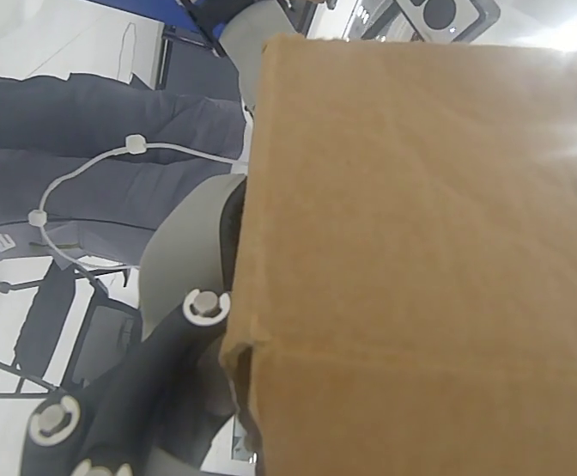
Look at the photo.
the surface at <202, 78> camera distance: 446 centimetres.
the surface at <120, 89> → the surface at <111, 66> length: 232 centimetres.
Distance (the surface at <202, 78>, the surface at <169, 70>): 37 centimetres.
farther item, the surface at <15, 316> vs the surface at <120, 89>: The surface at <15, 316>.
